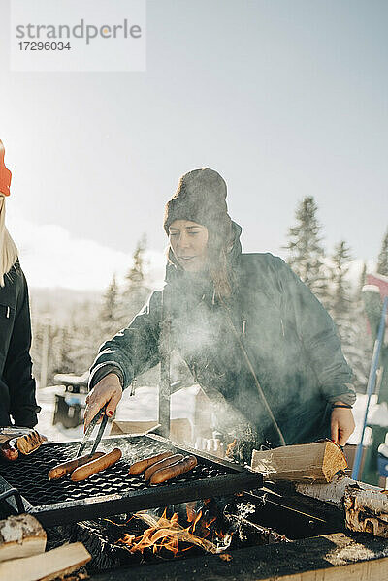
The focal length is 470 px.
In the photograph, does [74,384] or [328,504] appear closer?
[328,504]

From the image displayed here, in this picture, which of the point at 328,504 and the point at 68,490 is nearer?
the point at 68,490

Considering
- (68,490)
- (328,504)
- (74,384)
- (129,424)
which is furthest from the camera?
(74,384)

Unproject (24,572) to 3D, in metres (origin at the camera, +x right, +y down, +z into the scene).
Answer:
(-0.44, 0.73, 1.22)

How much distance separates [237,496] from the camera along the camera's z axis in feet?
7.30

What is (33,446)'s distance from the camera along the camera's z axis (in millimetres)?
2182

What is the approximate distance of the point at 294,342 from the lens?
292 cm

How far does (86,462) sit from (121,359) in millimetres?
843

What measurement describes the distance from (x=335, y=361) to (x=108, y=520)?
4.85 ft

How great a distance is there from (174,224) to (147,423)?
1.77 meters

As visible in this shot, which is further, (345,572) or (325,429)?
(325,429)

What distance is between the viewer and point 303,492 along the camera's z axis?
219 centimetres

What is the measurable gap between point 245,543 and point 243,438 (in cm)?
117

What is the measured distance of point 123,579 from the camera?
4.32ft

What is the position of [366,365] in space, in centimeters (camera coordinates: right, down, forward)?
(858, 375, 2355)

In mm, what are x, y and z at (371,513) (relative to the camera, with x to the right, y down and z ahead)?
(644, 809, 1711)

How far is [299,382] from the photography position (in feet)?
9.57

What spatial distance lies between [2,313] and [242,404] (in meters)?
1.67

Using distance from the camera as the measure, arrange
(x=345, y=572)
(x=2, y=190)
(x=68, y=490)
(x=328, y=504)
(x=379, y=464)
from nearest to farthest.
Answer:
1. (x=345, y=572)
2. (x=68, y=490)
3. (x=328, y=504)
4. (x=2, y=190)
5. (x=379, y=464)

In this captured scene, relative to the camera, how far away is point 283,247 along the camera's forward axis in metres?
24.0

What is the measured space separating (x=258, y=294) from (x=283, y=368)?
1.58ft

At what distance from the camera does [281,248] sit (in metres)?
24.0

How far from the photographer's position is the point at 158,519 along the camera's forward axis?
2.16m
